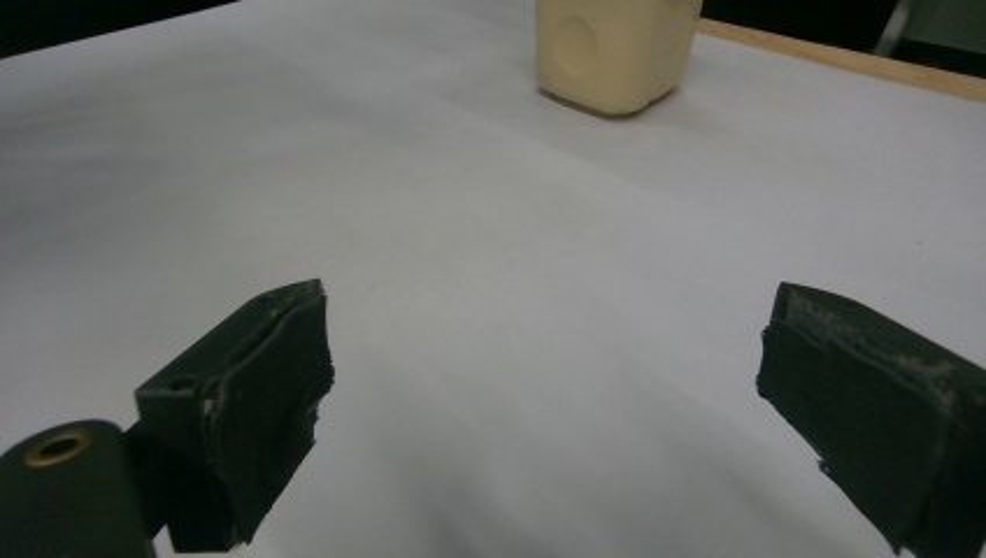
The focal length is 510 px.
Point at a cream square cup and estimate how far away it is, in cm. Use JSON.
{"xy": [615, 43], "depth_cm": 28.1}
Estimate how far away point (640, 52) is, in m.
0.285
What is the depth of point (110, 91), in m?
0.379
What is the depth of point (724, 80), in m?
0.353
